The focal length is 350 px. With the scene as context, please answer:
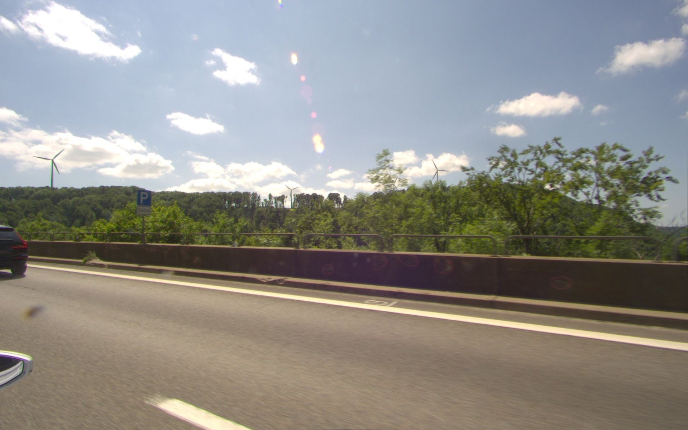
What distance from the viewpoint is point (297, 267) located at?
9.32m

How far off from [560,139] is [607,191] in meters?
3.75

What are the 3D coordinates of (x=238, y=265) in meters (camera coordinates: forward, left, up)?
(10.43, 3.14, -1.25)

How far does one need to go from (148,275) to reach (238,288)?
4340 millimetres

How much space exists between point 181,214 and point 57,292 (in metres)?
16.3

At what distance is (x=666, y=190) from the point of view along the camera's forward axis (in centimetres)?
1221

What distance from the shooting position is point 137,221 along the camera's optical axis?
2336 cm

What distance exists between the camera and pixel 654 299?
18.2ft

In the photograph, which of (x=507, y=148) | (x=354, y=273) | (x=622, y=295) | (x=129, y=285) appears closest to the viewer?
(x=622, y=295)

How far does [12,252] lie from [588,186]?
765 inches

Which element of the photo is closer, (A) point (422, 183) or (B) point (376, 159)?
(B) point (376, 159)

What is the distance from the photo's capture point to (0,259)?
1027cm

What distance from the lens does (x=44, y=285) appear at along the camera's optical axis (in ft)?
31.0

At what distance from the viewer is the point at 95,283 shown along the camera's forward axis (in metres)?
9.47

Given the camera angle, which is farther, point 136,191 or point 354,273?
point 136,191

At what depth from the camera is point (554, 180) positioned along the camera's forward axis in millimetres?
13684

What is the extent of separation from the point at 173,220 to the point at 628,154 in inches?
924

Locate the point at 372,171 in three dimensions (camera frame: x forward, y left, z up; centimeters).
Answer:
(1353, -107, 187)

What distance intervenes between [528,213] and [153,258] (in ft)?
52.0

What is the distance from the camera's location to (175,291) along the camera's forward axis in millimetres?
8343

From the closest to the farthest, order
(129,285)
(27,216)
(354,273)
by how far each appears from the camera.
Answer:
1. (354,273)
2. (129,285)
3. (27,216)

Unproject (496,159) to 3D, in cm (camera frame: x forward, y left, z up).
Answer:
(1683, -729, 283)

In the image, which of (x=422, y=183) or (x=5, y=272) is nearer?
(x=5, y=272)
